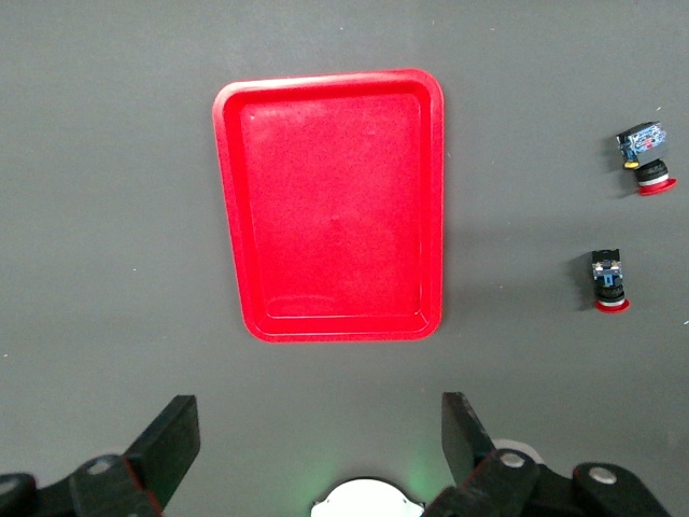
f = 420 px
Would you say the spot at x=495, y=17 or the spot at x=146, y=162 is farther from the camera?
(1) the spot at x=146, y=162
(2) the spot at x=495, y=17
(1)
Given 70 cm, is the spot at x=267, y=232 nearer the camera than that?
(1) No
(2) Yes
(2)
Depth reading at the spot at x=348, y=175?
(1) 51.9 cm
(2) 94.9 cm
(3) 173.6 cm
(1)
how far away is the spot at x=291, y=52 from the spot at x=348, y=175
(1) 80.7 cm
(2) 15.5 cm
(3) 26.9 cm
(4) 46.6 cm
(2)
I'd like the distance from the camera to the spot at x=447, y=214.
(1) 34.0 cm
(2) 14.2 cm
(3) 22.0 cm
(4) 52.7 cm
(4)
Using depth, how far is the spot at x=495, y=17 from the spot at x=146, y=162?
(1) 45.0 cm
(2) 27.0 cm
(1)
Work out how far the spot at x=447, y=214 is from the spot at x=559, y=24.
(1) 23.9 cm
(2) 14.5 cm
(1)
